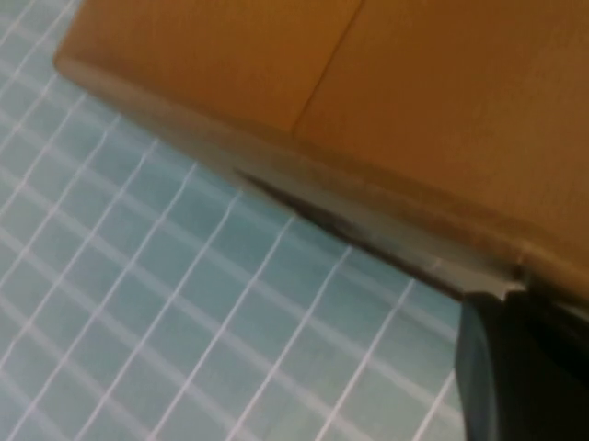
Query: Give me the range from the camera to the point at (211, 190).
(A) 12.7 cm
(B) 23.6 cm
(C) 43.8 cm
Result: C
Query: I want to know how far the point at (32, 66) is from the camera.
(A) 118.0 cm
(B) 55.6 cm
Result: B
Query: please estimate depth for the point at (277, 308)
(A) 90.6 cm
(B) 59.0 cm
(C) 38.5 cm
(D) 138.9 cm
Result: C
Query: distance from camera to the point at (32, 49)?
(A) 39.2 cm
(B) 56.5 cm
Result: B
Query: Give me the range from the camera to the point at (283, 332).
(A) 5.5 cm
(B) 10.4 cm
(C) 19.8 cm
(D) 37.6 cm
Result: D
